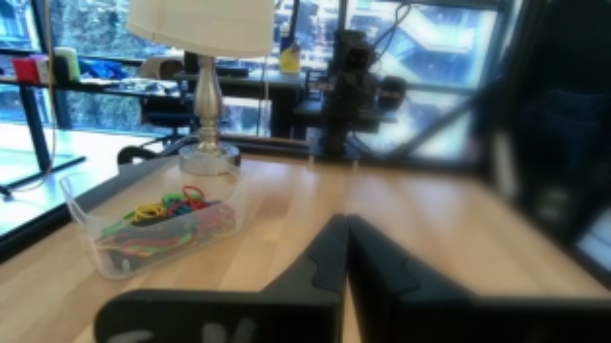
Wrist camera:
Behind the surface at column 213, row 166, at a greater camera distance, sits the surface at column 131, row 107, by 2.736 metres.
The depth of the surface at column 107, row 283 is 0.320 metres.
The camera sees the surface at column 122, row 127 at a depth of 3.443 metres.
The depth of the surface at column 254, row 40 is 0.532 metres.
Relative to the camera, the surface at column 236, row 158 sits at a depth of 0.667 metres.
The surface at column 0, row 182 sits 2.485 metres from the camera.
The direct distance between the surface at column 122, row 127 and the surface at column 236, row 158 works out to 3.416 metres.
